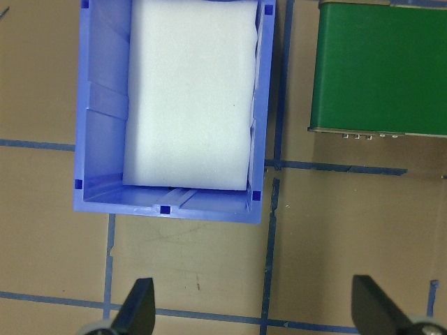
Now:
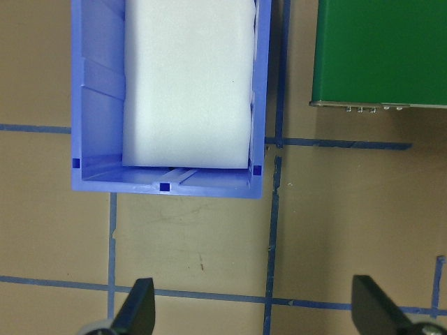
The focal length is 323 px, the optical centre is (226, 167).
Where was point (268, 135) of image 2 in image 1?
[267, 157]
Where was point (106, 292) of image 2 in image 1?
[101, 310]
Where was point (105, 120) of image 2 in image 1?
[107, 140]
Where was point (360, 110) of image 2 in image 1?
[357, 137]
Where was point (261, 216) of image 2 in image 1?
[258, 236]
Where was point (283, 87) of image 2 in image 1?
[282, 111]
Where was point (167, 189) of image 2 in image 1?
[168, 212]
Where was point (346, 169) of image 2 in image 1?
[343, 193]
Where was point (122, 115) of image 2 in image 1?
[124, 135]
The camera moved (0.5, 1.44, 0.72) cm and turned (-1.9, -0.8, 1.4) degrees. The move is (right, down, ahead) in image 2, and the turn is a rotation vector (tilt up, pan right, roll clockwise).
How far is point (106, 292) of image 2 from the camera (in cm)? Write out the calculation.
Same point in image 1: (101, 310)
Lens distortion: small
Without the rotation = (101, 310) rotated by (1.9, 0.8, -1.4) degrees = (111, 300)
Parallax in y = 300 - 292 = 8 px, too small to triangulate
Depth by eye ≈ 50.2 cm
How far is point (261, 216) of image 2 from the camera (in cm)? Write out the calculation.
Same point in image 1: (258, 236)
Lens distortion: small
Without the rotation = (258, 236) rotated by (1.9, 0.8, -1.4) degrees = (264, 224)
Parallax in y = 224 - 216 = 8 px, too small to triangulate
Depth by eye ≈ 47.2 cm
